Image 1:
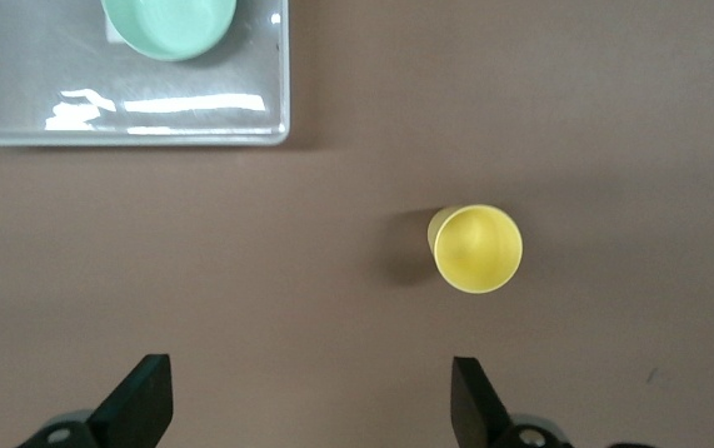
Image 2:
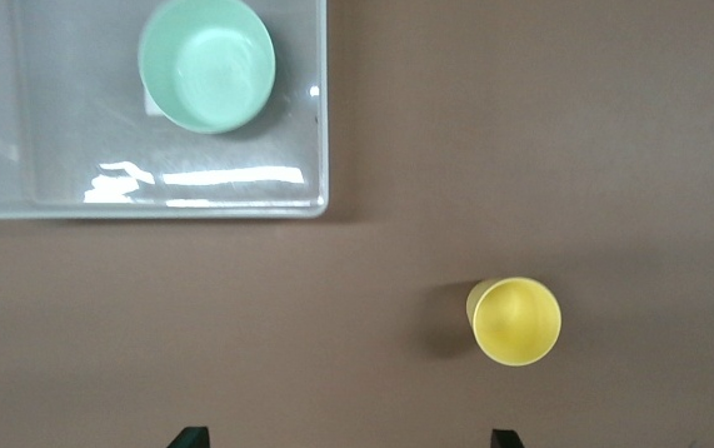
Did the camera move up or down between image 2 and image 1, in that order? Down
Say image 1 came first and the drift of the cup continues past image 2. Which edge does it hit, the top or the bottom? The bottom
